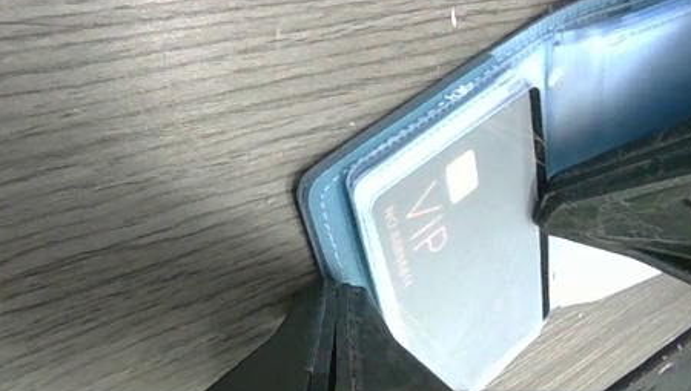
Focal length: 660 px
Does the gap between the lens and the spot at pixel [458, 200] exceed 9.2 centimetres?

Yes.

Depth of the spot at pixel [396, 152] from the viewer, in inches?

About 5.5 inches.

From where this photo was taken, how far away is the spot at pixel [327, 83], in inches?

About 5.1 inches from the camera.

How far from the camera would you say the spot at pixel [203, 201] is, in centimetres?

It's 12.2 centimetres away.

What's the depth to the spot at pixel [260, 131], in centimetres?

Estimated at 12.4 centimetres.

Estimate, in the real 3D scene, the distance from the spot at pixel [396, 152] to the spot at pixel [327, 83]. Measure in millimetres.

I get 21 millimetres.

